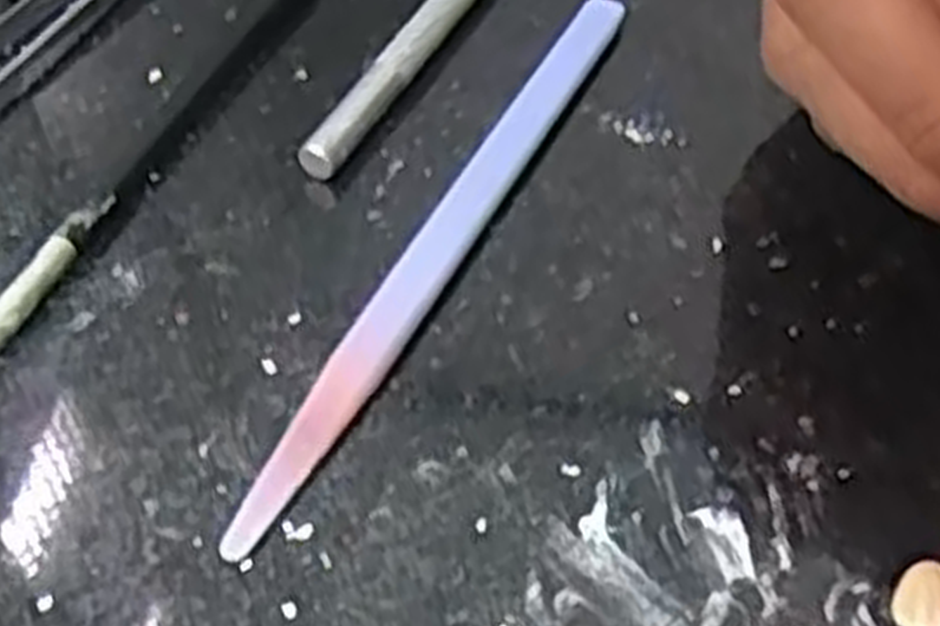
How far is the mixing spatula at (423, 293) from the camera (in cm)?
23.1
